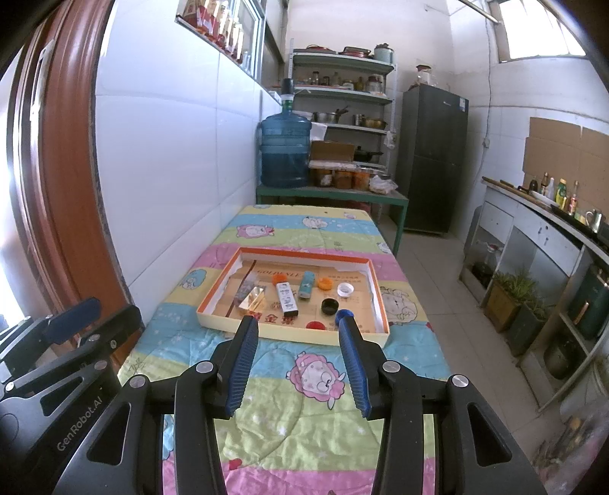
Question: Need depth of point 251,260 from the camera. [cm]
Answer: 54.2 cm

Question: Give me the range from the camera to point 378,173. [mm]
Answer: 1370 mm

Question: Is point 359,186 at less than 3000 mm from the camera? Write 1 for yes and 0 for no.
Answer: 1

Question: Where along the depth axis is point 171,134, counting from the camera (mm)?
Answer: 374 mm

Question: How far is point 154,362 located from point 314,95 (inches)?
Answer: 98.0 in

